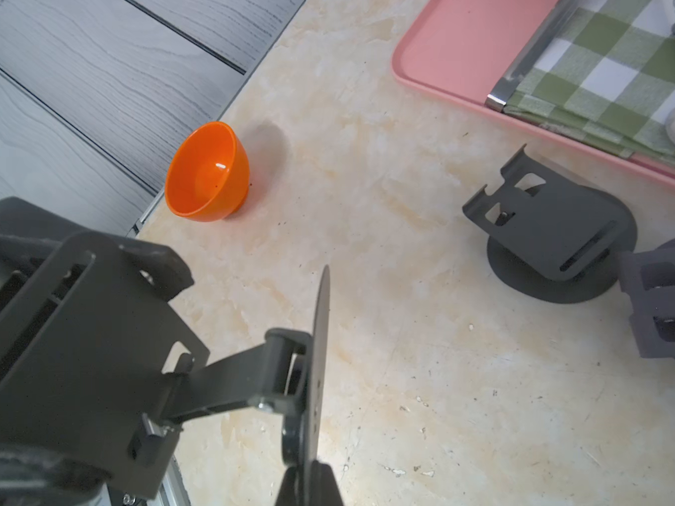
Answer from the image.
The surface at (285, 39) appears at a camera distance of 47.0 cm.
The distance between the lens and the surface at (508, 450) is 22.1 cm.
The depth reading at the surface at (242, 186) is 37.5 cm.
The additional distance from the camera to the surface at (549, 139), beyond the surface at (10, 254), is 17.6 cm.
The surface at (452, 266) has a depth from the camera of 27.6 cm.
